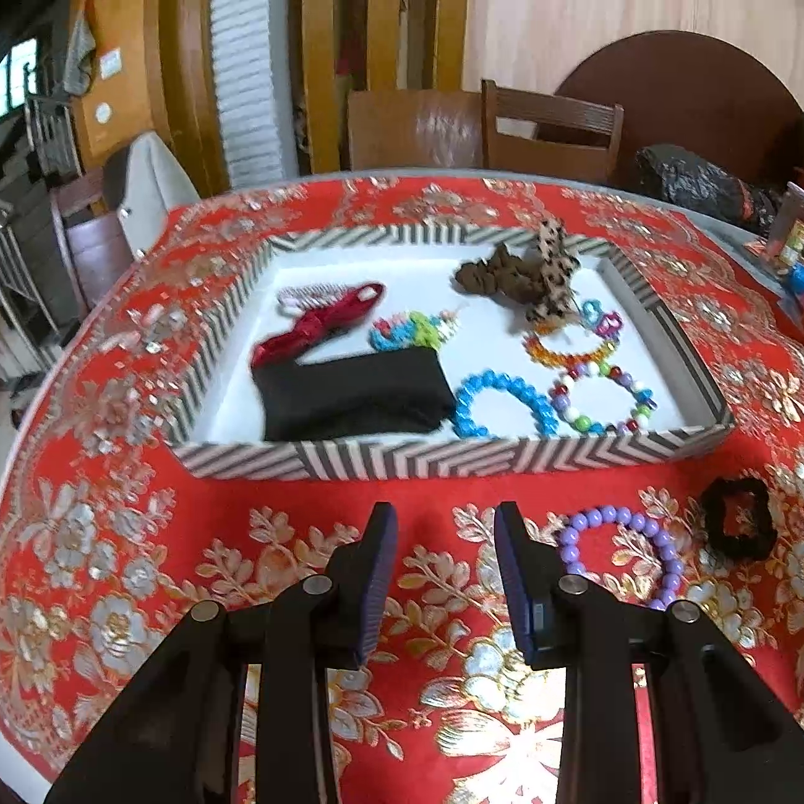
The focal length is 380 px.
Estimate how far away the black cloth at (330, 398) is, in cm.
20.5
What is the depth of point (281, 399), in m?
0.184
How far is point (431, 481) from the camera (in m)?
0.198
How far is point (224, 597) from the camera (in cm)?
14.9
